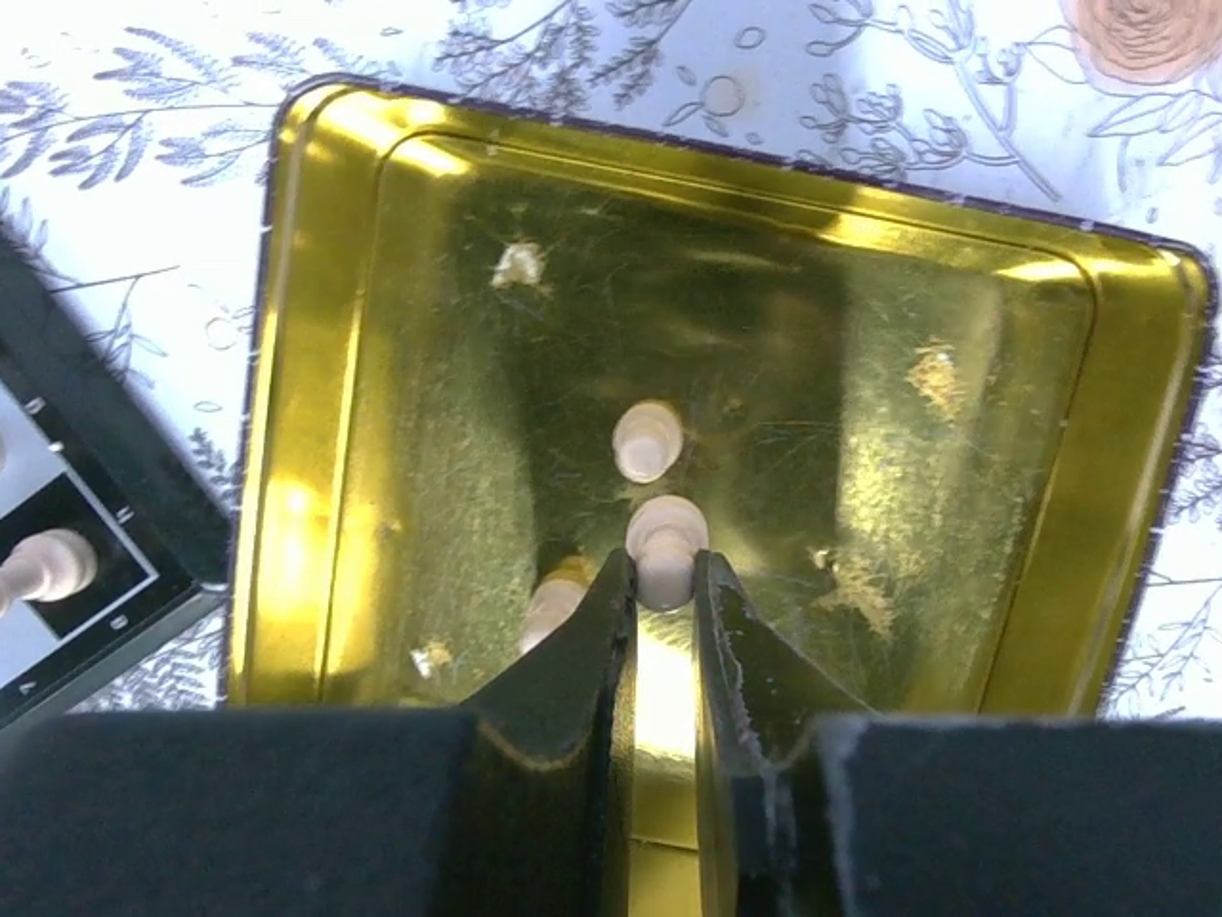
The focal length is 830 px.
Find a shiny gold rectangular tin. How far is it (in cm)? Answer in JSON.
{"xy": [917, 354], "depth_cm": 19.4}
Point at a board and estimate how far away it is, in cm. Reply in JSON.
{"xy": [96, 478], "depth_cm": 19.5}
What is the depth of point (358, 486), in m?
0.21
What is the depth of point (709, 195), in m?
0.19
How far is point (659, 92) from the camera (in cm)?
18.9
